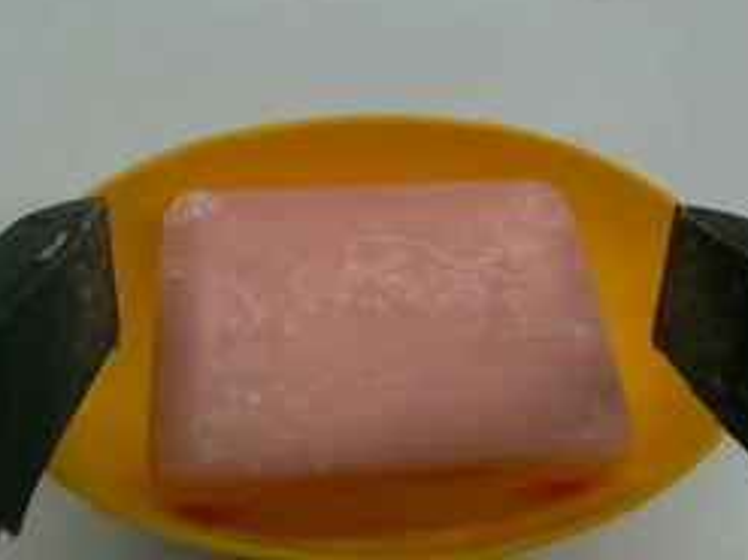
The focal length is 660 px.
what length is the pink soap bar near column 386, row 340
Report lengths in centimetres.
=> ~7.3 centimetres.
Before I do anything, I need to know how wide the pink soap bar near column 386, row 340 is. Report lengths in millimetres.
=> ~48 millimetres.
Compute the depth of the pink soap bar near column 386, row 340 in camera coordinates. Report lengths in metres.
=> ~0.104 metres.
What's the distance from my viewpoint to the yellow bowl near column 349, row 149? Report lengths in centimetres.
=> ~12.9 centimetres.
